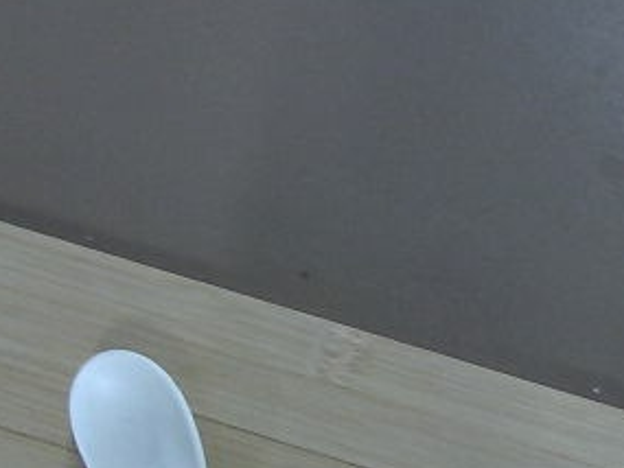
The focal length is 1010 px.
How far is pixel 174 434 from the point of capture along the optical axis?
1.034 ft

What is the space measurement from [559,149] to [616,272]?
4.7 cm

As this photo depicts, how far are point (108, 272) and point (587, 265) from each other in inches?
6.25

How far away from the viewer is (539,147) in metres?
0.345

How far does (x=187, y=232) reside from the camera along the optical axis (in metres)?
0.357

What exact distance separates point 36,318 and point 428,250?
0.130 m

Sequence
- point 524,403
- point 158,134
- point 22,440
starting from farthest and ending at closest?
point 158,134
point 22,440
point 524,403

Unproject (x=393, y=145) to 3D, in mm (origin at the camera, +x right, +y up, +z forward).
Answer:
(28, 30, 352)

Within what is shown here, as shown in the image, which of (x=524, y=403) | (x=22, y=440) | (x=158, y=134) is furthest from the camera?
(x=158, y=134)

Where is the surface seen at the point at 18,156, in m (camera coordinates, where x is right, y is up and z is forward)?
(-0.100, 0.026, 0.371)

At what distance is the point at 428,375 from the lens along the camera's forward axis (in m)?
0.321

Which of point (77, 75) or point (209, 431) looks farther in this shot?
point (77, 75)

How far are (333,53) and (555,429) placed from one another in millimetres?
151

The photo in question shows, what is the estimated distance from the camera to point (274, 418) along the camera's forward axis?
32.5cm

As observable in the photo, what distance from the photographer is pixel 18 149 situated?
1.217 ft

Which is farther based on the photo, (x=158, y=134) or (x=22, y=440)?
(x=158, y=134)

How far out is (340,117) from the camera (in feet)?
1.171

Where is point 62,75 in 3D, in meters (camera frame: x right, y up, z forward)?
(-0.085, 0.054, 0.374)

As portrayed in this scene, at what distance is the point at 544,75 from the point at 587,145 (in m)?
0.029

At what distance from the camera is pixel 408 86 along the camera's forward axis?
35.6cm

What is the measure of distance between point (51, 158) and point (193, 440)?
0.117 meters

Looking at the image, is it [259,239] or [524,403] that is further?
[259,239]

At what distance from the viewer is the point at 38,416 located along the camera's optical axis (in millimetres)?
337
